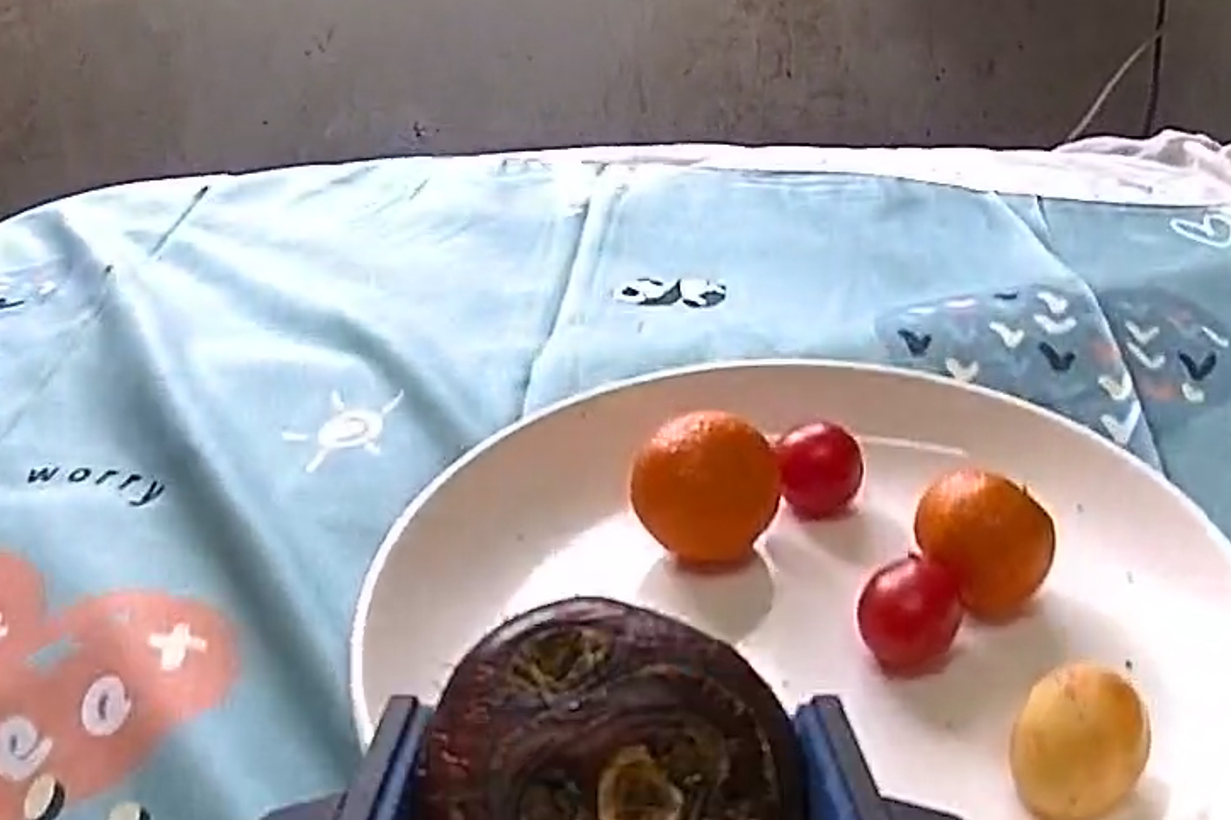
If the orange seen at (697, 484) stays put and the red tomato seen at (907, 613) is nudged so they separate, which way is the red tomato seen at (907, 613) nudged, left or right, as the camera sees it?
Answer:
right
In 'from the camera, the red tomato seen at (907, 613) is on the ___ of the orange seen at (697, 484)', which option is incorrect, right or left?
Answer:
left
